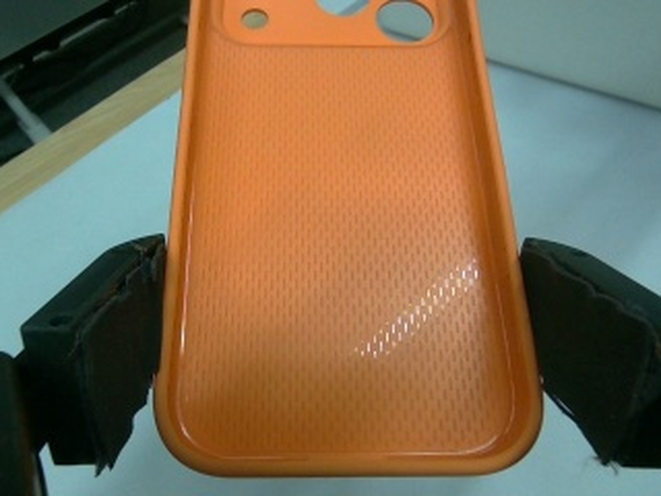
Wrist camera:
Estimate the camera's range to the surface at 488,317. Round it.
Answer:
around 4 inches
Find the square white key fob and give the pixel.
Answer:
not found
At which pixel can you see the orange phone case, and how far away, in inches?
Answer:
341,257, 4 inches
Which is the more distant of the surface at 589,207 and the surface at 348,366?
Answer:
the surface at 589,207
